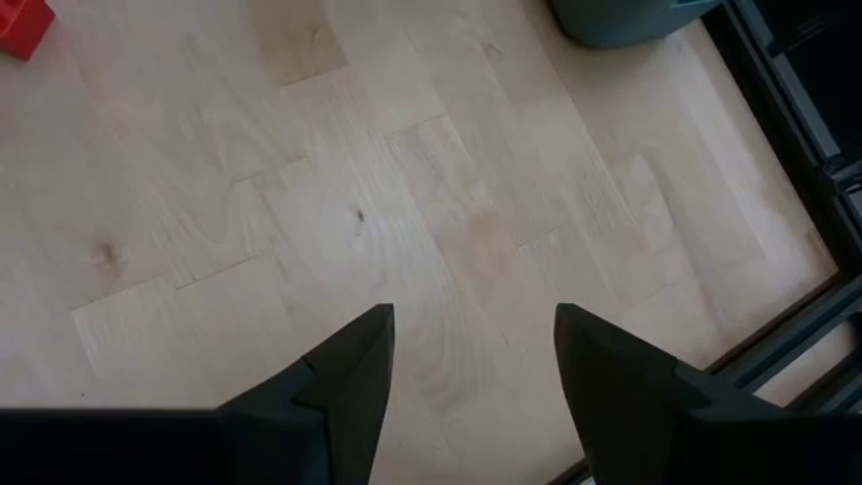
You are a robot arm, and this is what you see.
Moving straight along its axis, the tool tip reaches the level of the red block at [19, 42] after 15 cm.
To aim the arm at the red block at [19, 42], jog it 23 cm left and 8 cm up.
